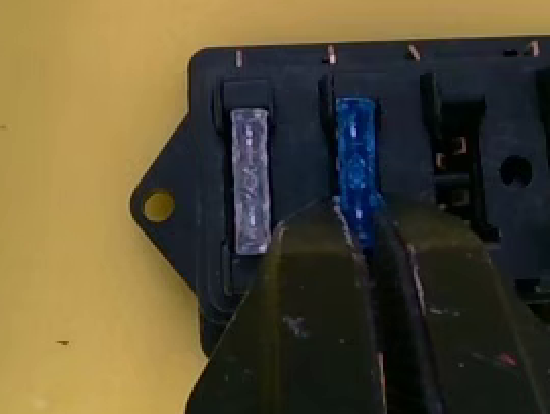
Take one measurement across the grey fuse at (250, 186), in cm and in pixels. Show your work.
Actual size ≈ 2.0 cm
Edge pixels: (248, 108), (252, 255)
Apparent size = √((252 − 248)² + (255 − 108)²) = 147 px
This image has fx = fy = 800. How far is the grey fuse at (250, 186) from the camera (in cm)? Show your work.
Depth = focal length × actual size / apparent size = 800 × 2.0 / 147 = 10.9 cm
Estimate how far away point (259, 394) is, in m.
0.06
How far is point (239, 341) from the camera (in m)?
0.07
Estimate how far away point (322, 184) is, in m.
0.11
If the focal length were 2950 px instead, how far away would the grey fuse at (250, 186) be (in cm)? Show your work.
Depth = focal length × actual size / apparent size = 2950 × 2.0 / 147 = 40.1 cm
